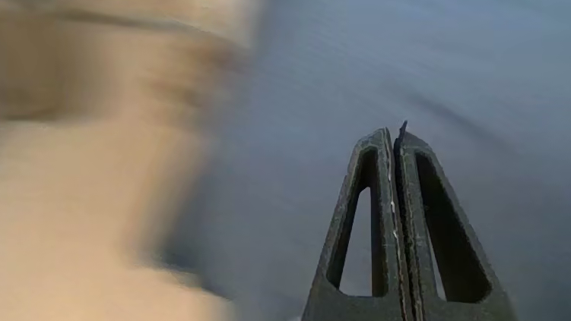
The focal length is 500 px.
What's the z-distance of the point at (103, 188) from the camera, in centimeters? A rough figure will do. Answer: 94 centimeters
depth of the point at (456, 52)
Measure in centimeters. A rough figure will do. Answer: 38 centimeters
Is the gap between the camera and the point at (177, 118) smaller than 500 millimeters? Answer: Nope
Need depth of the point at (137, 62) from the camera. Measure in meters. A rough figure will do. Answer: 1.17 meters
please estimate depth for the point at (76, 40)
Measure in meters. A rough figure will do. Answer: 1.04 meters
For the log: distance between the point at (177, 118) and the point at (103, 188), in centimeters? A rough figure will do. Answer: 21 centimeters
